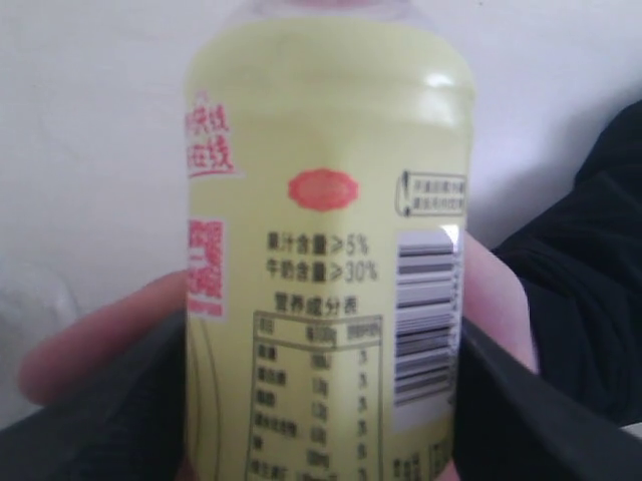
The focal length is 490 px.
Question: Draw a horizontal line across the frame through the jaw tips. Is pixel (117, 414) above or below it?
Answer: below

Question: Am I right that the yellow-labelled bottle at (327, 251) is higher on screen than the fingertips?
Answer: yes

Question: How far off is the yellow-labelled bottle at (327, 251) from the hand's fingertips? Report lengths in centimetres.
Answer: 5.1

